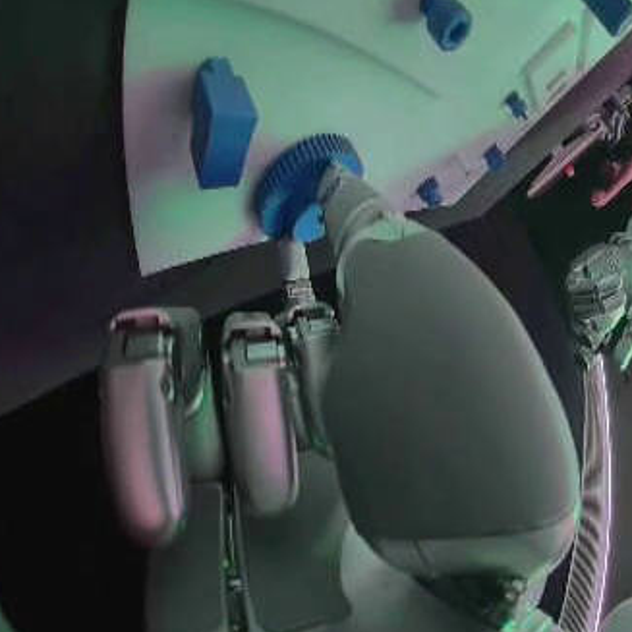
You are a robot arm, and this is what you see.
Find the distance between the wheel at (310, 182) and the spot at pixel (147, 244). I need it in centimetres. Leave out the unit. 8.2
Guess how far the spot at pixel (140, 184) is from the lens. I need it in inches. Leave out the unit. 3.3
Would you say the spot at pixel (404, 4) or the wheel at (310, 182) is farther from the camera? wheel at (310, 182)
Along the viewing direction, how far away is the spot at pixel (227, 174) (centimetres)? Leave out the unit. 6.8
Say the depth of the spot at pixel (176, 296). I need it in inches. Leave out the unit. 6.9
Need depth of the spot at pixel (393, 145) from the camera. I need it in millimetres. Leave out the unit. 144
